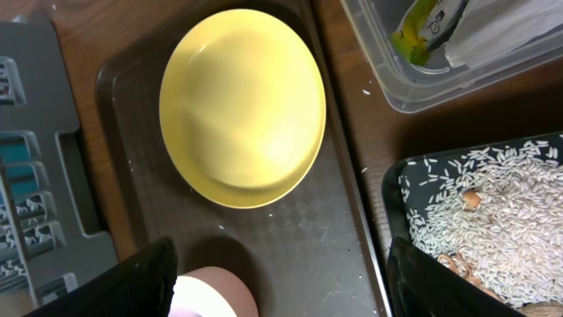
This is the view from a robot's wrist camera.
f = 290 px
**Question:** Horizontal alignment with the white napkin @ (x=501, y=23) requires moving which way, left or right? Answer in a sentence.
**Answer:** The white napkin @ (x=501, y=23) lies to the gripper's right.

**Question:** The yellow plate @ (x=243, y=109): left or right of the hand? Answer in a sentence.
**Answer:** To reach the yellow plate @ (x=243, y=109), the hand has to go left.

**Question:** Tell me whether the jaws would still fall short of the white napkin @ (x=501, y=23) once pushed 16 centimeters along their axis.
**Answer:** no

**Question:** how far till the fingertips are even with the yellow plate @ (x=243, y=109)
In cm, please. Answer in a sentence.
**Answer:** The approach depth from the fingertips to the yellow plate @ (x=243, y=109) is about 20.6 centimeters.

